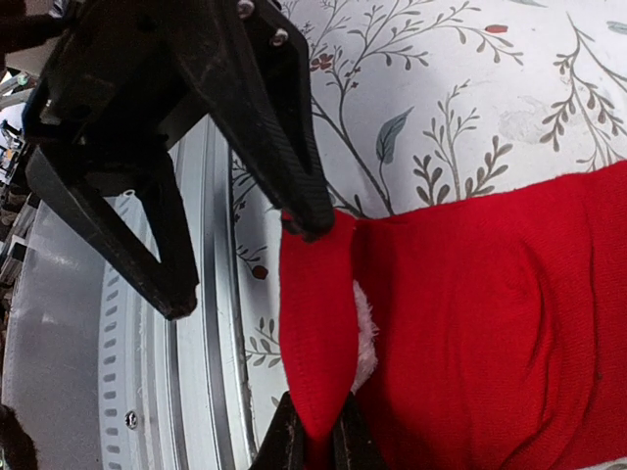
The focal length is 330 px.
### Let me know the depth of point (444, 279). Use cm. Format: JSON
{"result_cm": 9.2}

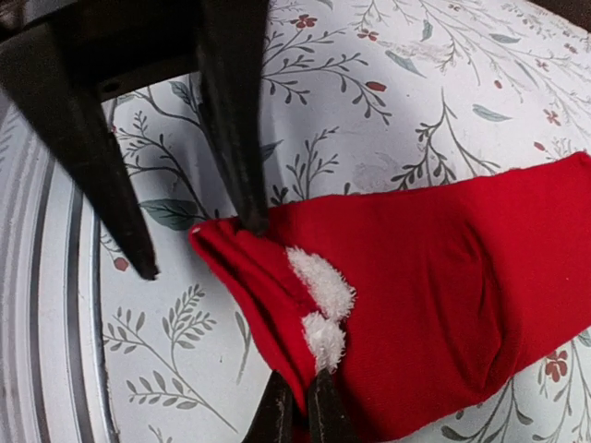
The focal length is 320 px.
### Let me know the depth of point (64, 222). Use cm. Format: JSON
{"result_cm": 13.5}

